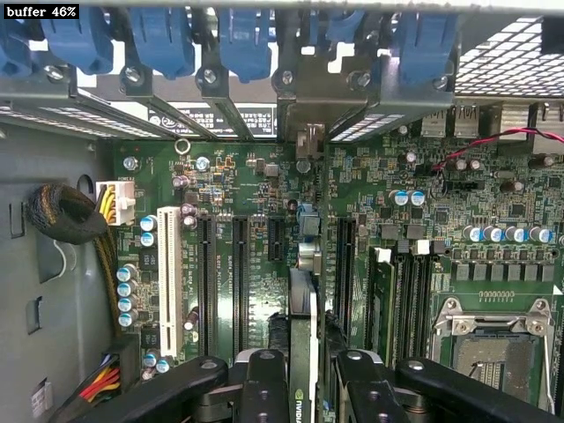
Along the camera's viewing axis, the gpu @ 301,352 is 13cm out.
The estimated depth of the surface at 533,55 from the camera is 11cm.
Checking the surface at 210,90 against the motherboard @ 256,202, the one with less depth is the surface at 210,90.
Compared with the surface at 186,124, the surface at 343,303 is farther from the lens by 6cm.
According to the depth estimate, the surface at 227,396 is 9cm from the camera.
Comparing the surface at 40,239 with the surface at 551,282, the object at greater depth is the surface at 551,282.
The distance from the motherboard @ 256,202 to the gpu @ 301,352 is 10cm.
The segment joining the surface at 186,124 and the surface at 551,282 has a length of 23cm.
